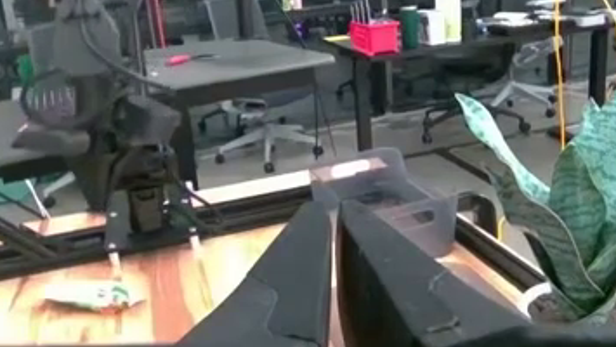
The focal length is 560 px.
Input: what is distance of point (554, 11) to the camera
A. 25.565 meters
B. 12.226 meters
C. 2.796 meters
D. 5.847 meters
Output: C
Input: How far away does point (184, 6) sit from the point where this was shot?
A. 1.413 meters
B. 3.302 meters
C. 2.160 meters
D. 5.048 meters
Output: B
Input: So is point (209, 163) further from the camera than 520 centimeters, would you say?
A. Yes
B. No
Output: B
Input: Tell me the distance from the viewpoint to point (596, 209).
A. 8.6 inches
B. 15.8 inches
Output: B
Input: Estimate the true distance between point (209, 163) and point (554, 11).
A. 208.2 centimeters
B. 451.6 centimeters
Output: A
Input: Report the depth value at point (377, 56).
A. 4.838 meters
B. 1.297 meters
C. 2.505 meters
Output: C
